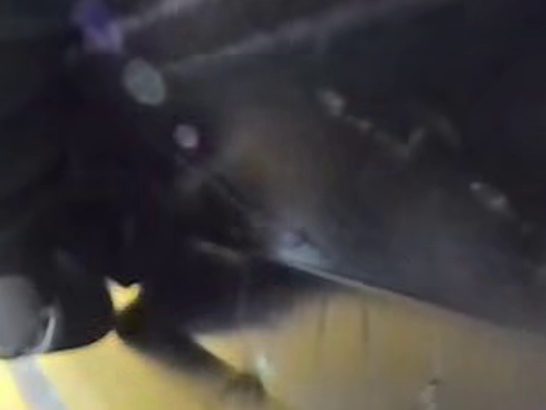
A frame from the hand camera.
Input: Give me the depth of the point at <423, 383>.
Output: Estimated at 10.0 cm.
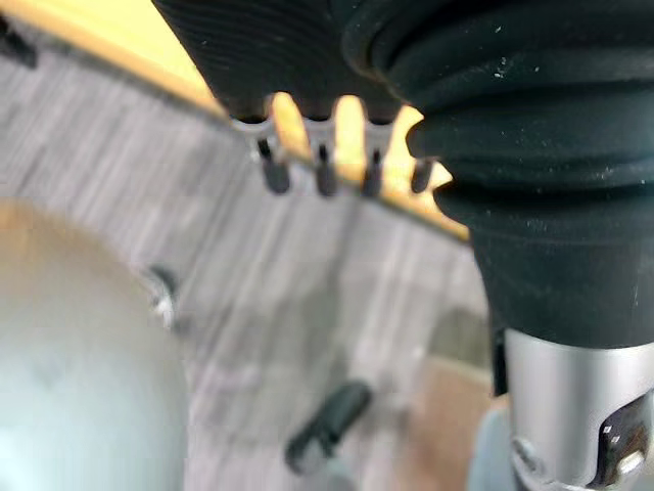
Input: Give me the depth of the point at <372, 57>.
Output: Estimated at 6.9 cm.
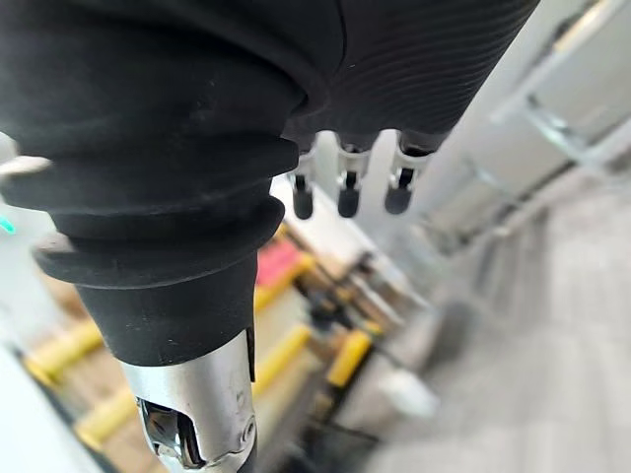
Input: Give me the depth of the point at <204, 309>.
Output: Estimated at 7.4 cm.
